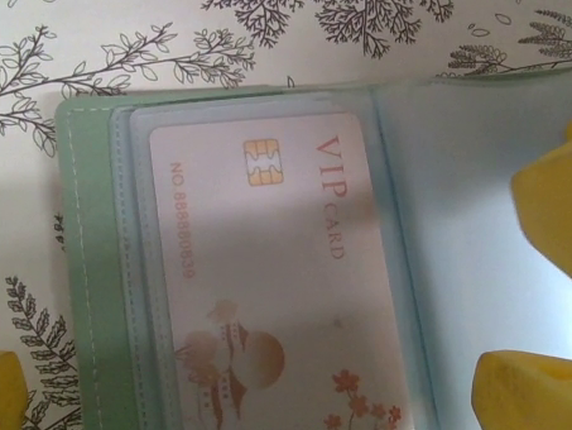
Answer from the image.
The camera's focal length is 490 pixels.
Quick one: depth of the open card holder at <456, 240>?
0.136 m
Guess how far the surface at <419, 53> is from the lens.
0.148 m
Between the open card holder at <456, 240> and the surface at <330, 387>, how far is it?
0.052 m
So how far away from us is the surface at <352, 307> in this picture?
0.123 m
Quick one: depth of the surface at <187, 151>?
0.117 m
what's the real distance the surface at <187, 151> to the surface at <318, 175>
0.033 m
